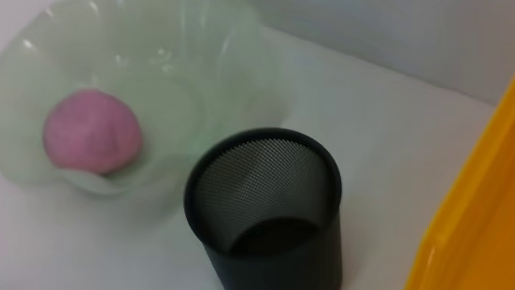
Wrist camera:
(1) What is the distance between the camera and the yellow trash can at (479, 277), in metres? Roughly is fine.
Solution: 0.36 m
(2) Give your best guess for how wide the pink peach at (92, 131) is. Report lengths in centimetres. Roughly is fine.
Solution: 6 cm
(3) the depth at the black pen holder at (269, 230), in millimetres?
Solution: 387 mm
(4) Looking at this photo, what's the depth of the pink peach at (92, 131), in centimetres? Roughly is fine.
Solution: 39 cm
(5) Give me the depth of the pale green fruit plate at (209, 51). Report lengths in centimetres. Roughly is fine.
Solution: 47 cm
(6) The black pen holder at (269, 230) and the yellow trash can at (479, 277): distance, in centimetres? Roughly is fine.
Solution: 14 cm
